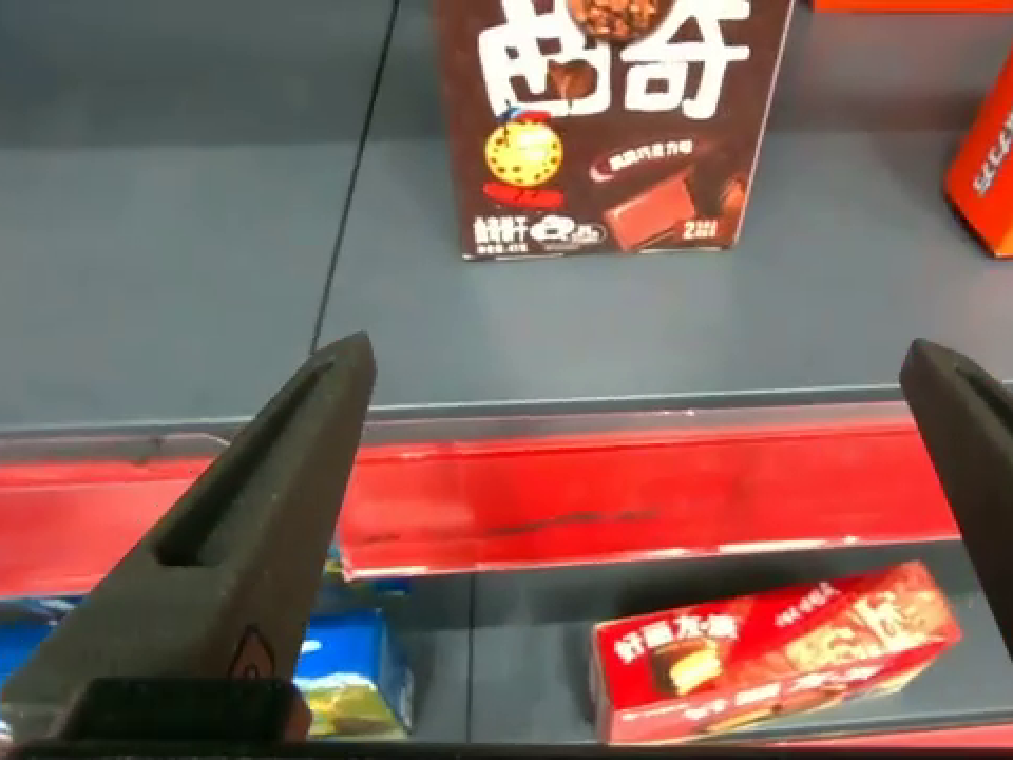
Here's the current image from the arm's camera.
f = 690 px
To grasp the red box, the gripper must open about nine centimetres.
The true length of the red box, not its pixel size, is twenty-four centimetres.
Relative to the camera, the red box sits at a depth of forty-three centimetres.
